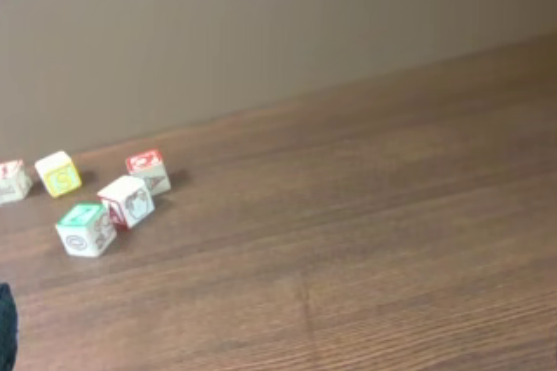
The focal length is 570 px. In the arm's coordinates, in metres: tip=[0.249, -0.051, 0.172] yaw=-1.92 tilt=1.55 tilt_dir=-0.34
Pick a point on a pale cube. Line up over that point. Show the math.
Pale cube: pixel (87, 232)
Where the gripper would land: below the image
Offset right in the image ≈ -0.190 m
Offset up in the image ≈ 0.280 m
Image right, in the arm's axes = (cos(yaw), sin(yaw)) = (cos(-1.92), sin(-1.92)) = (-0.342, -0.940)
Image up, in the arm's axes = (-sin(yaw), cos(yaw)) = (0.940, -0.342)
Move = offset right × image right + offset up × image up = -0.190 × (-0.342, -0.940) + 0.280 × (0.940, -0.342) = (0.328, 0.083) m
Goal = tip + move = (0.249, -0.051) + (0.328, 0.083) = (0.577, 0.032) m
Distance to move = √(0.328² + 0.083²) = 0.338 m
Lined up before the move (within 0.02 m)? 0.338 ≥ 0.02, so no
